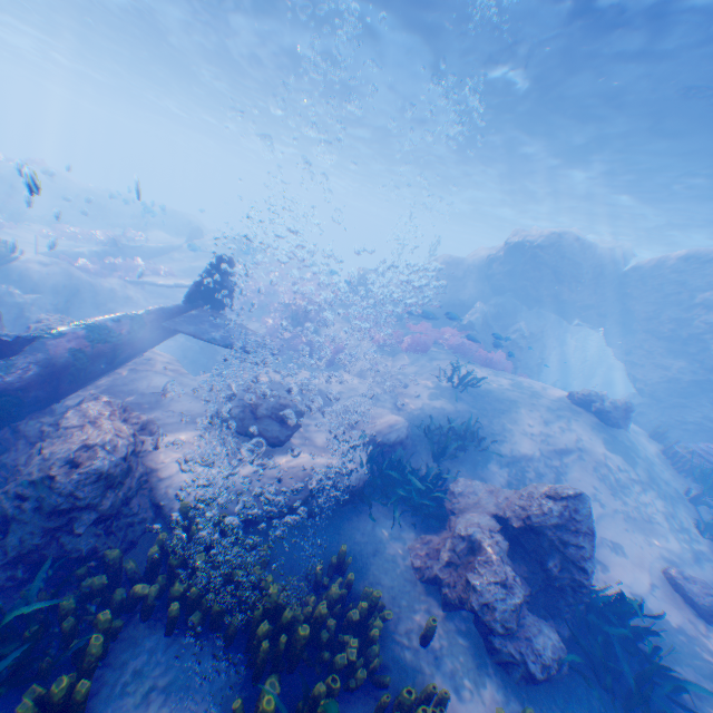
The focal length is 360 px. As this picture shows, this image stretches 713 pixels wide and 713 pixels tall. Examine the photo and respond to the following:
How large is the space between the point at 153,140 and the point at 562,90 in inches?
3606

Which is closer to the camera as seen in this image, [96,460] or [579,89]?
[96,460]

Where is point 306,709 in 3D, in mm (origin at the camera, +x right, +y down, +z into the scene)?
(-512, 3639, 3680)

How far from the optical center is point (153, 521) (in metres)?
5.33

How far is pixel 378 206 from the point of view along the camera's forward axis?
6103 cm

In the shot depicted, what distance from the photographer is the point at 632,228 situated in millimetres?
26828

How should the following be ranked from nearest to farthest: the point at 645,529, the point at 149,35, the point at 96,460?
the point at 96,460 < the point at 645,529 < the point at 149,35

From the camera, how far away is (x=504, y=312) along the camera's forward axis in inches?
763

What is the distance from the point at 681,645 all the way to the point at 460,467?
4.87 m

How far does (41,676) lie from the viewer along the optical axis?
10.8 feet

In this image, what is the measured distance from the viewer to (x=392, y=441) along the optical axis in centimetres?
913

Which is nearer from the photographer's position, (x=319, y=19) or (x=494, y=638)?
(x=494, y=638)

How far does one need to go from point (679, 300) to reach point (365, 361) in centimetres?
1431

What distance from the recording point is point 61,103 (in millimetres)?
67188

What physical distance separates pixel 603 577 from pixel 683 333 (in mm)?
13527

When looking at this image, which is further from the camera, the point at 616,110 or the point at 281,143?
the point at 281,143

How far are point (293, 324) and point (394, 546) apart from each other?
538 inches

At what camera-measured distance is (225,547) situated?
15.8 ft

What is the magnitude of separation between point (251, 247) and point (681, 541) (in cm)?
1797

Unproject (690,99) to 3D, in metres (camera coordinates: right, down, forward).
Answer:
(10.95, -8.43, 11.70)

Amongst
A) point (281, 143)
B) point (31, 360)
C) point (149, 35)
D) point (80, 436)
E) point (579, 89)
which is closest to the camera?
point (80, 436)

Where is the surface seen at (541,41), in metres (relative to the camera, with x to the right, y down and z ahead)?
(5.93, -10.06, 11.40)

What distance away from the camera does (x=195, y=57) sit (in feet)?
73.9
